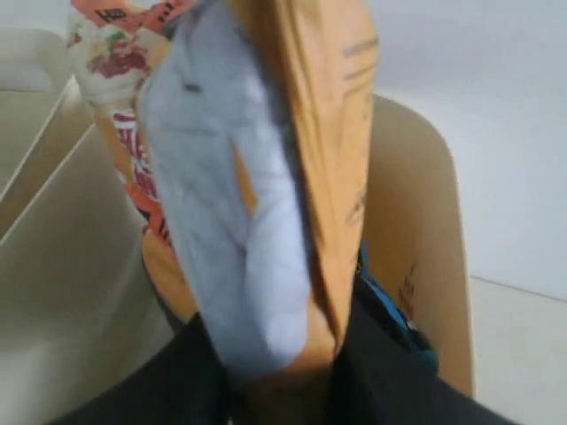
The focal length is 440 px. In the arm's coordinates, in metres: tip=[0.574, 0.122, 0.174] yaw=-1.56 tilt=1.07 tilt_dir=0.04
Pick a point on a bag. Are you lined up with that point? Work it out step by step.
Bag: pixel (258, 177)
Spot straight below the gripper: (279, 309)
Gap right in the image ≈ -0.002 m
Gap up in the image ≈ -0.012 m, ignoring height (the point only appears above the landing spot because of the viewpoint)
Image right, in the arm's axes = (cos(yaw), sin(yaw)) = (cos(-1.56), sin(-1.56)) = (0.011, -1.000)
Image up, in the arm's axes = (-sin(yaw), cos(yaw)) = (1.000, 0.011)
Move = gap right * image right + gap up * image up = -0.002 * (0.011, -1.000) + (-0.012) * (1.000, 0.011) = (-0.012, 0.002) m
Goal = tip + move = (0.574, 0.122) + (-0.012, 0.002) = (0.562, 0.124) m
Distance to move = sqrt((-0.012)^2 + 0.002^2) = 0.012 m
Lined up (within 0.02 m)? 0.012 < 0.02, so yes
